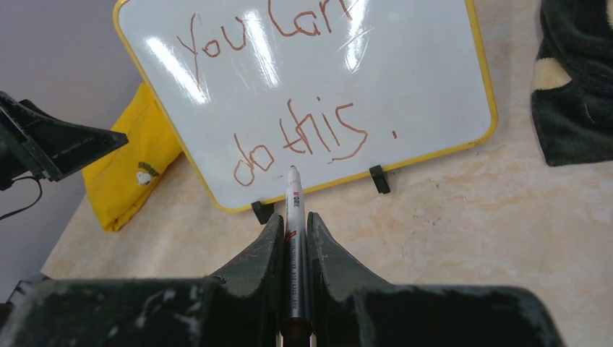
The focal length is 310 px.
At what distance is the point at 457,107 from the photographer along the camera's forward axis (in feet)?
0.99

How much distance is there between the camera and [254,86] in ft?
1.12

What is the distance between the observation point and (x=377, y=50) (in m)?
0.30

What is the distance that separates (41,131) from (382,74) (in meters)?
0.36

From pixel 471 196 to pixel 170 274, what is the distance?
0.42 meters

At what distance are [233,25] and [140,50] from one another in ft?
0.40

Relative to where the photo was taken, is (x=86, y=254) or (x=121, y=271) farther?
(x=86, y=254)

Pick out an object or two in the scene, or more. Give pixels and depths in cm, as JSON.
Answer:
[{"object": "board", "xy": [434, 80], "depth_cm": 29.8}, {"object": "silver marker", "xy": [294, 206], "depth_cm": 16.0}]

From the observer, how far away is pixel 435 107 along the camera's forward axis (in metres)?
0.31

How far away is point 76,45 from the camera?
2.401 ft

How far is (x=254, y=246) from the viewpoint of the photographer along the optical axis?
3.96 inches

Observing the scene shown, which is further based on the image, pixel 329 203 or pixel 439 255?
pixel 329 203

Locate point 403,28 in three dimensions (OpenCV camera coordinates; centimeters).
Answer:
(8.9, -13.6, 28.6)

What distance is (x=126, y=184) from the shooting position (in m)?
0.57

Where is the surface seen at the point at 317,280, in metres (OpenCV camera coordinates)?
(0.003, 0.027, 0.081)

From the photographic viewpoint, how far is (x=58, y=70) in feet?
2.31

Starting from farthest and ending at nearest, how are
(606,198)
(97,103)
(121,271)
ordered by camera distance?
1. (97,103)
2. (121,271)
3. (606,198)

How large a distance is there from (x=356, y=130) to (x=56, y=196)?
741 mm
